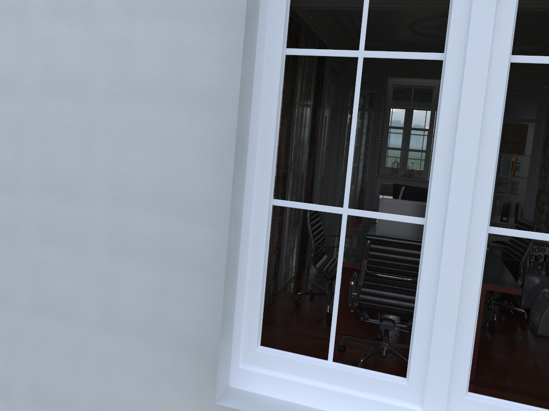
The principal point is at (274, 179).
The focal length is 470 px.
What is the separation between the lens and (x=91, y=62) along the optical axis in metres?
2.06

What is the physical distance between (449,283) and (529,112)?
23.5ft

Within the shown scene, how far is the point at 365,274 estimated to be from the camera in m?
3.41

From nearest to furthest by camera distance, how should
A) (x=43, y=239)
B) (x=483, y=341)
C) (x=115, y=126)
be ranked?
(x=115, y=126)
(x=43, y=239)
(x=483, y=341)

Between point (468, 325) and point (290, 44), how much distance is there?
3417 mm

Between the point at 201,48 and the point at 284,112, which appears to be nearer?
the point at 201,48

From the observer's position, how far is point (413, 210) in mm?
3854

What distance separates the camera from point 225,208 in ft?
6.28

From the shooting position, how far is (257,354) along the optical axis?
1.78 metres

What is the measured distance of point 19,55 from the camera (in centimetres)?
217

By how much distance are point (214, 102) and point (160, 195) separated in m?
0.46

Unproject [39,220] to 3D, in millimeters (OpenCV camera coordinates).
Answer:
(-1083, 191, 2193)

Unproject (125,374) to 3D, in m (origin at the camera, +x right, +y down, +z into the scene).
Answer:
(-0.66, 0.87, 2.11)

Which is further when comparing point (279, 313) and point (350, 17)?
point (350, 17)

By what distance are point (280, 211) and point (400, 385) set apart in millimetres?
3012

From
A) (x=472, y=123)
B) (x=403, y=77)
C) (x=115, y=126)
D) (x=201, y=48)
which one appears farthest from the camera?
(x=403, y=77)

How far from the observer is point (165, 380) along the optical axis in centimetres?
205

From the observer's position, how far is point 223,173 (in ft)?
6.26

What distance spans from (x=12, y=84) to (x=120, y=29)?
24.5 inches

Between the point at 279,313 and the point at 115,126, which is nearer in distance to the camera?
the point at 115,126

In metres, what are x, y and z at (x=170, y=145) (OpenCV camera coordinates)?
(-0.43, -0.14, 1.97)

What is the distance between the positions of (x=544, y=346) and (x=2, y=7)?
4747 millimetres

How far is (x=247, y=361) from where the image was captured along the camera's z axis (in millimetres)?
1794
